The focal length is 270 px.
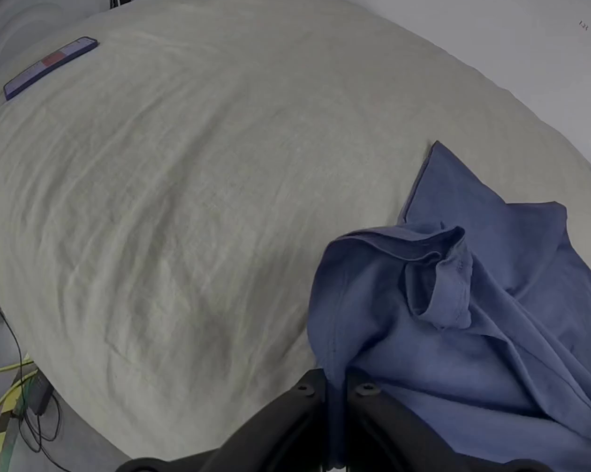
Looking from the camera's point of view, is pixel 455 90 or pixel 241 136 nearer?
pixel 241 136

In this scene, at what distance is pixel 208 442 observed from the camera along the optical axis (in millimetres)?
91

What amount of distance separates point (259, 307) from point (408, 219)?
121 millimetres

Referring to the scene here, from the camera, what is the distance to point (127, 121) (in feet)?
0.599

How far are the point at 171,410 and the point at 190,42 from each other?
1.268 ft

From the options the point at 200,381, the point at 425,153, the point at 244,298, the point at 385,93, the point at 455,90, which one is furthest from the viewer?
the point at 455,90

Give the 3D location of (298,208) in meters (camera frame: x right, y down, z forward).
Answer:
(0.001, -0.017, 0.164)

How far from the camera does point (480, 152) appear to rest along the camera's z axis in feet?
0.871

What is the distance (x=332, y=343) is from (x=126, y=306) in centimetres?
10.5

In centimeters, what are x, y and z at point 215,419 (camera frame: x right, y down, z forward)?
(-3.9, 8.0, 9.8)

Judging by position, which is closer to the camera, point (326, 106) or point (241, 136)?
point (241, 136)

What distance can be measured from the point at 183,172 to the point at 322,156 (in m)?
0.100

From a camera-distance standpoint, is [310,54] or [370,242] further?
[310,54]

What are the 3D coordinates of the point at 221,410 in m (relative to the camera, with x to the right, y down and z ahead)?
(-0.036, 0.077, 0.100)

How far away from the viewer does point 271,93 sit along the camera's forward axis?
229 millimetres

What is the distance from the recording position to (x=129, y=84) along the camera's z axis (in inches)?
8.34

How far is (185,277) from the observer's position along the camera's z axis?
0.426 feet

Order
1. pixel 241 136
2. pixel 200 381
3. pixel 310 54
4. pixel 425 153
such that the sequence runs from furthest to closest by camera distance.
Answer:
pixel 310 54, pixel 425 153, pixel 241 136, pixel 200 381

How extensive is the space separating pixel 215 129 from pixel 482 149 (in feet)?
1.020

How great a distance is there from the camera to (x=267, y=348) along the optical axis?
0.389 feet

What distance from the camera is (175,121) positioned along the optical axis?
188mm

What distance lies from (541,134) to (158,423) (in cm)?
89.1

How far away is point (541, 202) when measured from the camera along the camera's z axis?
23.1 centimetres
